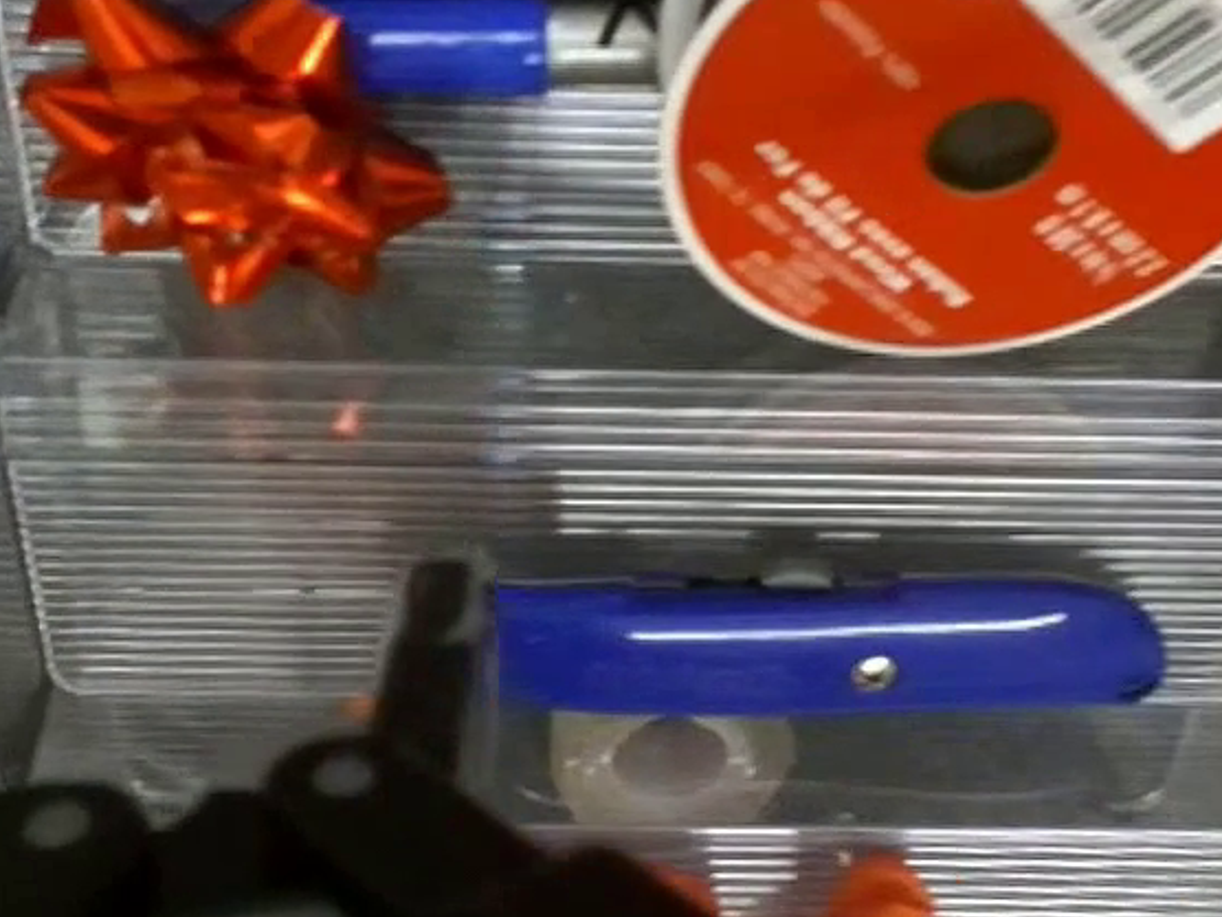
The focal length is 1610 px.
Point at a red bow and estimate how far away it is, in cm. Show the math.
Position in the image: (236, 146)
Edges: (54, 141), (429, 157)
Size in pixels = sqrt((429 - 54)**2 + (157 - 141)**2) = 375 px
Physical size ~ 5.8 cm
Depth = focal length * physical size / size in pixels = 1610 * 5.8 / 375 = 24.9 cm
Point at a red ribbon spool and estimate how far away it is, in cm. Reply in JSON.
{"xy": [840, 104], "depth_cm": 23.0}
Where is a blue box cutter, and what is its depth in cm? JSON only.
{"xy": [827, 641], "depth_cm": 28.9}
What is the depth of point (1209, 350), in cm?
29.2
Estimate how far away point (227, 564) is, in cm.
30.0
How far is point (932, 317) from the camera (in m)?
0.265
